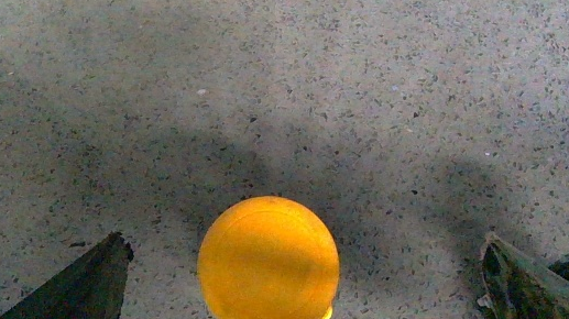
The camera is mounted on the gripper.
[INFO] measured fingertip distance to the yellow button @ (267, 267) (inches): 0.5
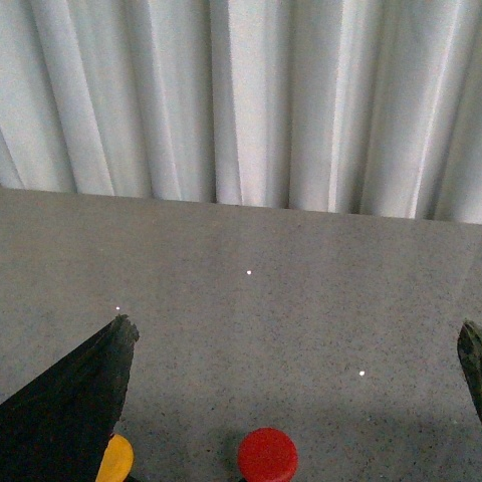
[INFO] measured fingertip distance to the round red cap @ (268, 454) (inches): 7.2
